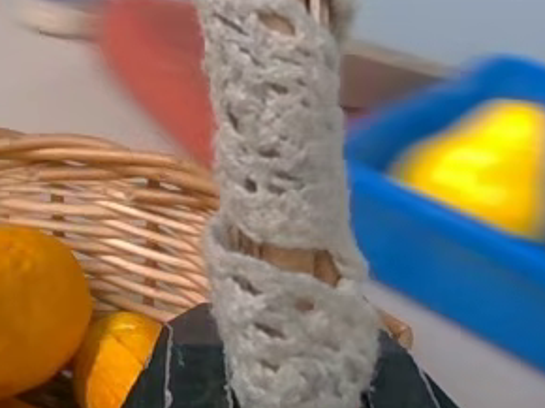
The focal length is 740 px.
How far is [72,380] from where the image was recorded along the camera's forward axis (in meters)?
0.208

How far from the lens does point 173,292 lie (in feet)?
0.826

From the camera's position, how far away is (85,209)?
0.822 ft

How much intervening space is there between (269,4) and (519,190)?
34.5 centimetres

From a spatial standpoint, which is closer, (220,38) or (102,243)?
(220,38)

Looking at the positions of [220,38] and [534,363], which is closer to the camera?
[220,38]

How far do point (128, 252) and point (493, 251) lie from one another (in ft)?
0.522

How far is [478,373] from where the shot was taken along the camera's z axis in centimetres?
33.5

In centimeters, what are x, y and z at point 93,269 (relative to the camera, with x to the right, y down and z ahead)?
(-6.0, 2.2, 24.5)

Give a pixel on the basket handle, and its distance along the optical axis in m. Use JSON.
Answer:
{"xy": [275, 196], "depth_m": 0.063}

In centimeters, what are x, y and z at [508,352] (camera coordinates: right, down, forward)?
(10.7, 6.8, 34.6)

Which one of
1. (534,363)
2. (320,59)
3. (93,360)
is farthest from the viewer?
(534,363)

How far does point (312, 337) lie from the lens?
0.064 metres

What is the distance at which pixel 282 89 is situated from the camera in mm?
62

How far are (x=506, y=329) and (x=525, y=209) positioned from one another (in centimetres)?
7.5

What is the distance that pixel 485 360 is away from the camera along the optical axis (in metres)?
0.343

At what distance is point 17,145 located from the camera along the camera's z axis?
252 mm
